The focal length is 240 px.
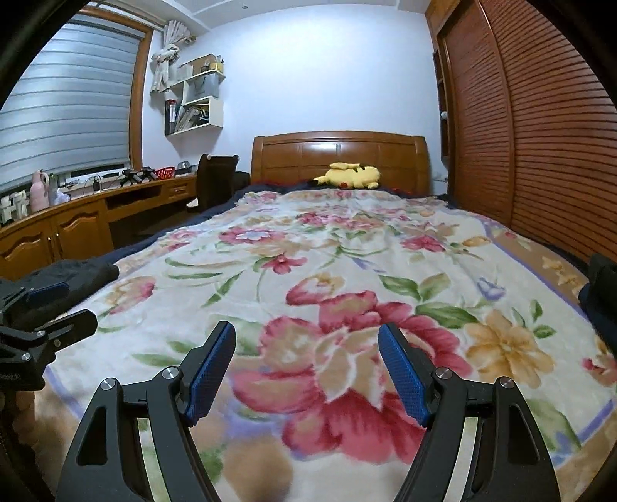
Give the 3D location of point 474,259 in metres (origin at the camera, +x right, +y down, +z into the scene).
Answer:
(0.279, -0.011, 0.352)

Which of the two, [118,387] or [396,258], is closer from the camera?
[118,387]

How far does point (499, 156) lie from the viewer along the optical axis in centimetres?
66.3

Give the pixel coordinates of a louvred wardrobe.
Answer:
(540, 135)

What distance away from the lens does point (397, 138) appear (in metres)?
1.612

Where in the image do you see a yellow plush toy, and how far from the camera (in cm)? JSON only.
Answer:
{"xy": [349, 176], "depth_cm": 151.9}

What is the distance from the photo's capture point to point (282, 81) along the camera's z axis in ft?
5.240

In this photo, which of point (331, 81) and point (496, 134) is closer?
point (496, 134)

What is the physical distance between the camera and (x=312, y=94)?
5.301 ft

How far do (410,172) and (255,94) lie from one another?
4.610 feet

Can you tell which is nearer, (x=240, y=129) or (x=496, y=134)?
(x=496, y=134)

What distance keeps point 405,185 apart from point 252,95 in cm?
144.2

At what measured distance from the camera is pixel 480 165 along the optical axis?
0.830 m

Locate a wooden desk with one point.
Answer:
(77,220)

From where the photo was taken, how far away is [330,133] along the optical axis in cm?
166.3

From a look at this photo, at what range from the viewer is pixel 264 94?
1.651 meters

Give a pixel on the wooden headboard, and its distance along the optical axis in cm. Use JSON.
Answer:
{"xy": [339, 155], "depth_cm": 168.0}

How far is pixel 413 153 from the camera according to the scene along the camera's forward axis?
162.0 centimetres

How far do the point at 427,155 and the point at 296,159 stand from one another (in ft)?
3.337

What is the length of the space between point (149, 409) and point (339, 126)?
1.992 meters

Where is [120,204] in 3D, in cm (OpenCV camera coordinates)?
(-115.7, -37.5, 114.2)

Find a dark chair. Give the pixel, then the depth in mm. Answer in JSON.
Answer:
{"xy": [216, 174], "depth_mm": 1482}
